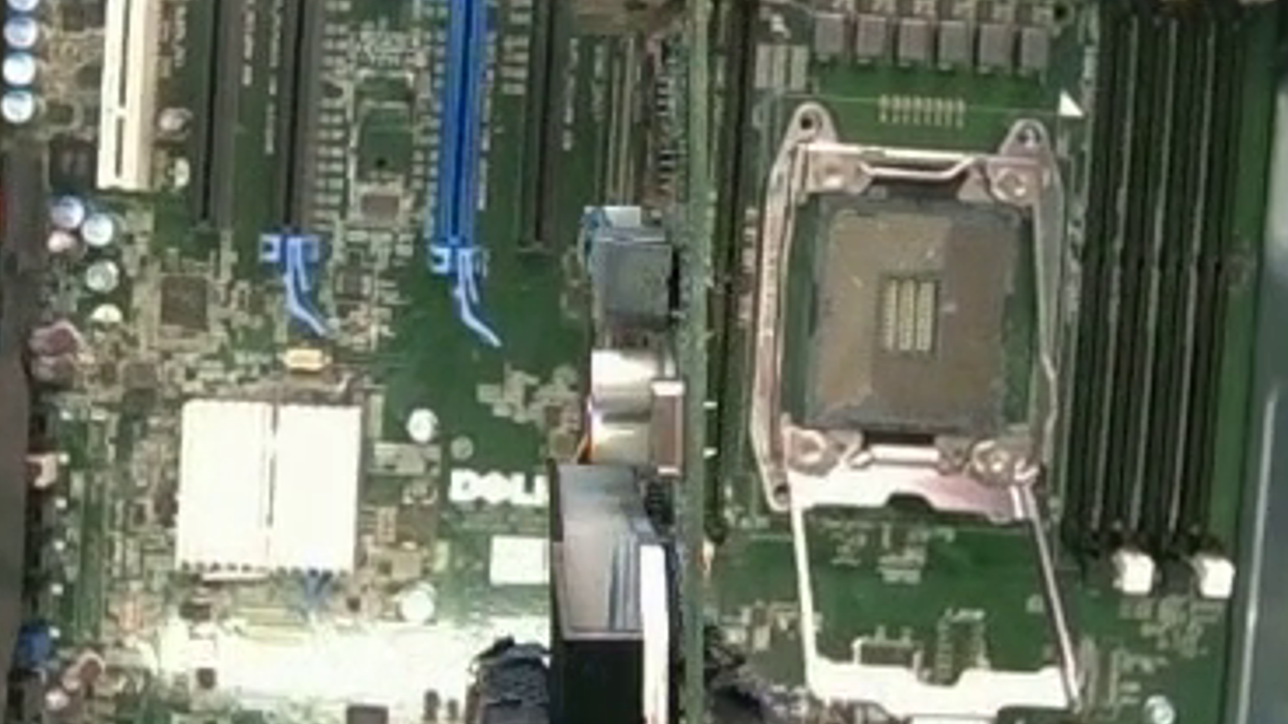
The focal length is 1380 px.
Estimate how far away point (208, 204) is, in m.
0.344
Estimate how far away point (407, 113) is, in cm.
34.6
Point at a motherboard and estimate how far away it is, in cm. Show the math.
Pixel: (344, 159)
Edge pixels: (50, 245), (1250, 265)
Apparent size = √((1250 - 50)² + (265 - 245)²) = 1200 px
Actual size ≈ 30.3 cm
Depth = focal length × actual size / apparent size = 1380 × 30.3 / 1200 = 34.8 cm
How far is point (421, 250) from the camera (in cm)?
34.7
